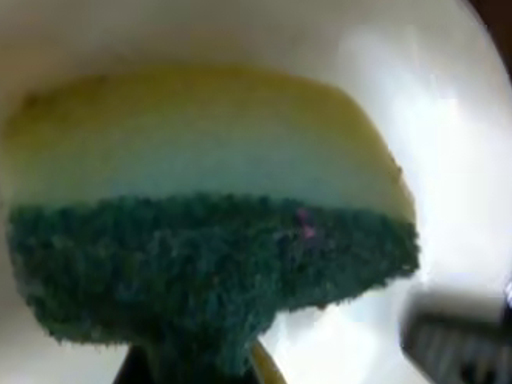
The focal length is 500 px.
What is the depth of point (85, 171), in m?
0.072
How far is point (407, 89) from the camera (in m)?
0.110
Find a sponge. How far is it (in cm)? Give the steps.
Position in the image: (209, 203)
Edge pixels: (113, 76), (269, 325)
Span in pixels = √((269 − 113)² + (325 − 76)²) = 294 px
True span ≈ 4.4 cm
Depth = focal length × true span / span in pixels = 500 × 4.4 / 294 = 7.5 cm
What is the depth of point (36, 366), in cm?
9.5
